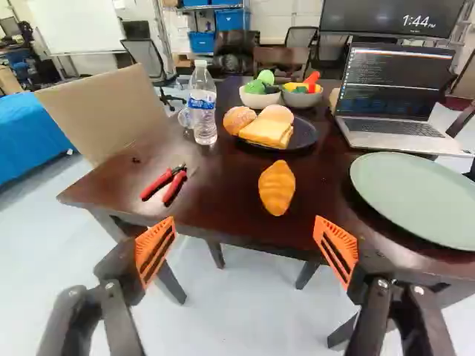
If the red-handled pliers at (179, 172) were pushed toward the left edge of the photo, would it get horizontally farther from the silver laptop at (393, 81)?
yes
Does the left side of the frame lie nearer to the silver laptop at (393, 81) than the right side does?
no
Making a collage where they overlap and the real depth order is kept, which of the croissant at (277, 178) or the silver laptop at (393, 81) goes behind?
the silver laptop
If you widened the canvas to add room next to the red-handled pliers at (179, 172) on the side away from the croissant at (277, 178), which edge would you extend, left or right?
left
